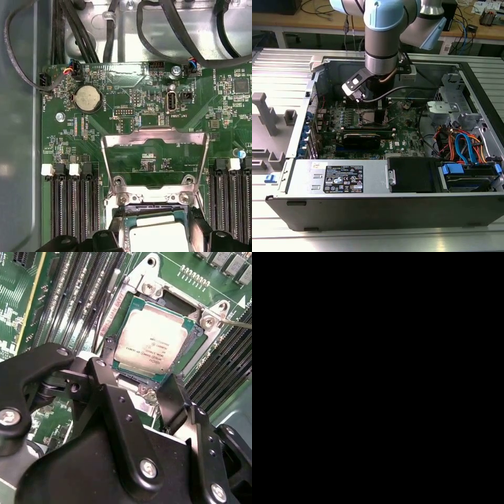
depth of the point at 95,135 0.170 metres
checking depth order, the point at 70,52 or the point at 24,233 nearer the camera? the point at 24,233
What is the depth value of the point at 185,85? 0.165 metres
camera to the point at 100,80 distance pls 0.172 metres
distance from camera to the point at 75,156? 0.169 metres
